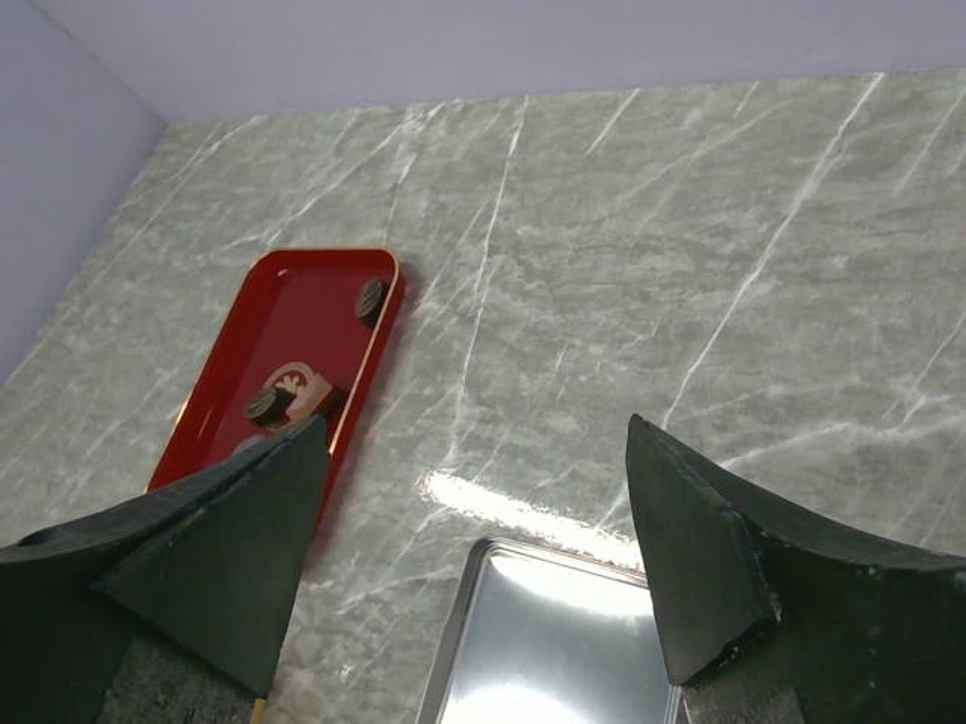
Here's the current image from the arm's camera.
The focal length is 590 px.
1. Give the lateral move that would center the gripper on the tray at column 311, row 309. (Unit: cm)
14.5 cm to the left, roughly.
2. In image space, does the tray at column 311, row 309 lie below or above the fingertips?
The tray at column 311, row 309 appears above the fingertips in the photo.
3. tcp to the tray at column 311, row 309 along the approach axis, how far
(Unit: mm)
255 mm along the approach axis.
